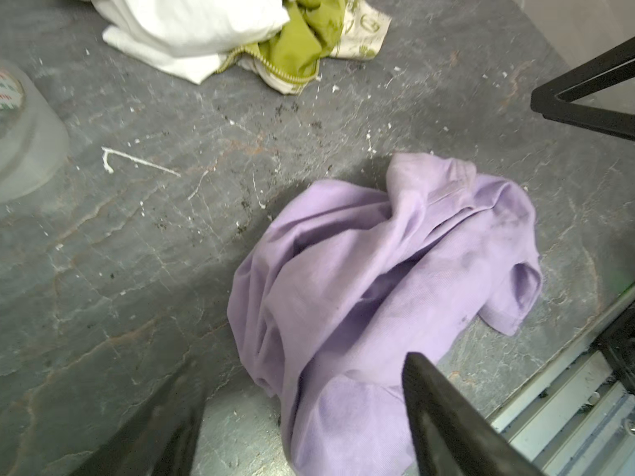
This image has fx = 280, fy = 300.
Viewed through the wrist-mounted camera, the zipper at pixel <274, 70> is displaced vertically from the gripper's boresight by 9 cm up.
Measured along the approach axis, the fingertips are short of the zipper at pixel <274, 70> by 27 cm.
Measured left/right from the fingertips, the zipper at pixel <274, 70> sits 3 cm to the left.
